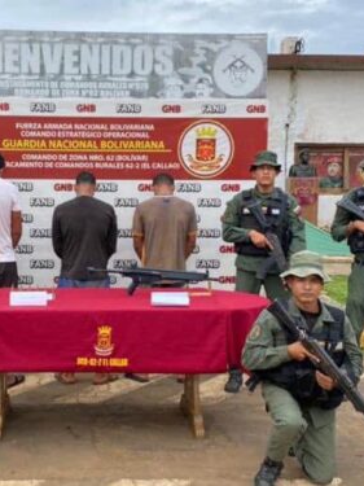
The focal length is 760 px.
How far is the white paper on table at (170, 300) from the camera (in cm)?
536.3
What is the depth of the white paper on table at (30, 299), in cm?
547.3
